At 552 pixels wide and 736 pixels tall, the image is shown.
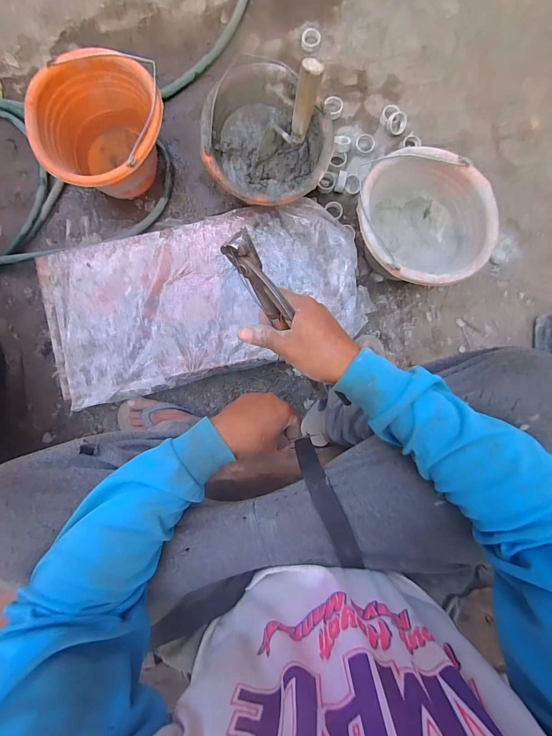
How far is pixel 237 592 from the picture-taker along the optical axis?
0.407 metres

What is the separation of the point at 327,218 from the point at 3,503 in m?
0.720

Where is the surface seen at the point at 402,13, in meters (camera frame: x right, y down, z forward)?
(0.290, -0.817, 0.815)

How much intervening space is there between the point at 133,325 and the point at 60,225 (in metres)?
0.322

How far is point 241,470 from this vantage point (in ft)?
2.234

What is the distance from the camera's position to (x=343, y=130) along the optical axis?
80.7 cm

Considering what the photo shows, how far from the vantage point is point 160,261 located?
0.720 metres

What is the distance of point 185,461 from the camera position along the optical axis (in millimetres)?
339

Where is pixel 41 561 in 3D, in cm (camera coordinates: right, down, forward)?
(-23.1, 19.1, 32.6)

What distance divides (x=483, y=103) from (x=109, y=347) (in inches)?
40.43

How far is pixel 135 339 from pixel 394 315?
0.580m

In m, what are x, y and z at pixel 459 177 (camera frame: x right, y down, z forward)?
(0.346, -0.361, 0.665)

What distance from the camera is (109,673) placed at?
26.9cm

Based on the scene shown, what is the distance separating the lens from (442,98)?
0.827 metres

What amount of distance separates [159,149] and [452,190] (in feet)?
2.099

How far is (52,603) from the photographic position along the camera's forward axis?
290 mm

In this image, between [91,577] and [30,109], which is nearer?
[91,577]

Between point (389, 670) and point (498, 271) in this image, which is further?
point (498, 271)

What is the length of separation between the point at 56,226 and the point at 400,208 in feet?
2.566

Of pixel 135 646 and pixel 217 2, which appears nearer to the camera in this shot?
pixel 135 646

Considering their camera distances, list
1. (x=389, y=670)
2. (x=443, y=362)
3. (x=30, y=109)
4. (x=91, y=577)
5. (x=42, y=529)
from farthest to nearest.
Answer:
1. (x=30, y=109)
2. (x=443, y=362)
3. (x=42, y=529)
4. (x=91, y=577)
5. (x=389, y=670)

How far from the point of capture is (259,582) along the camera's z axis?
410 mm

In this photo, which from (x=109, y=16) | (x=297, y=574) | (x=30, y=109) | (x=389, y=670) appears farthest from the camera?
(x=109, y=16)
